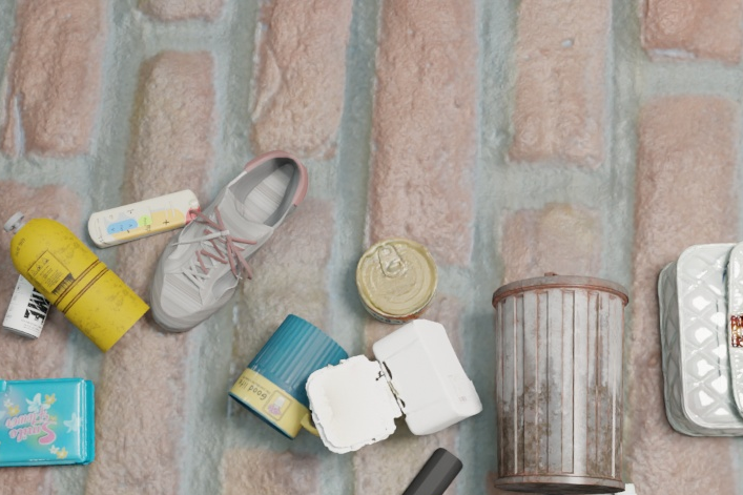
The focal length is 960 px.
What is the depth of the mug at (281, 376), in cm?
99.2
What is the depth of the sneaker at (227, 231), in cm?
101.6
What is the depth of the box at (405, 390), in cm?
94.8
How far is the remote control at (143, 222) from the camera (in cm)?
107.2
